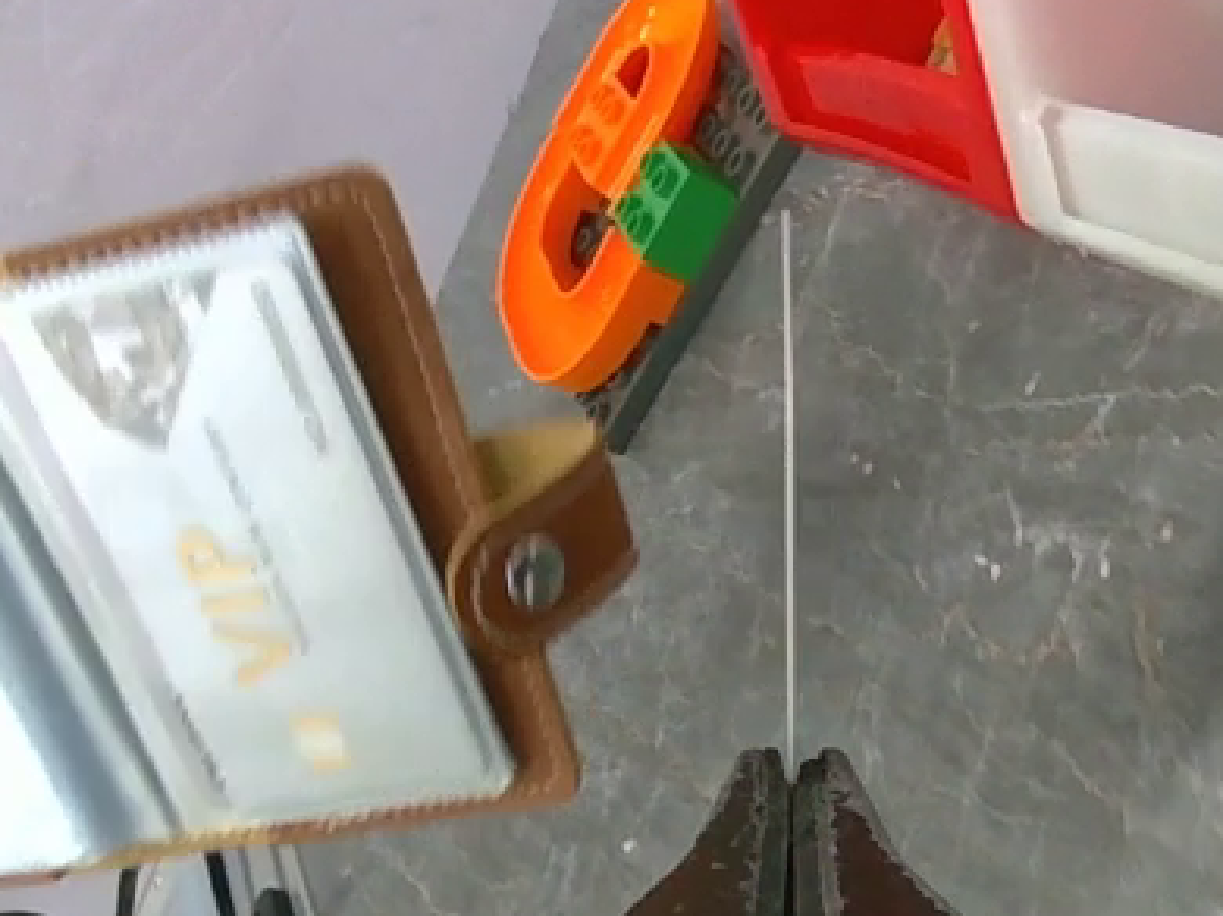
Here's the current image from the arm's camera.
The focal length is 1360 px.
Pushing it away from the image centre, which direction does the thin pale grey credit card @ column 155, row 368 go: right or left?
Left

Would lifting the thin pale grey credit card @ column 155, row 368 straight up in the picture leave it on the right side of the image?
No

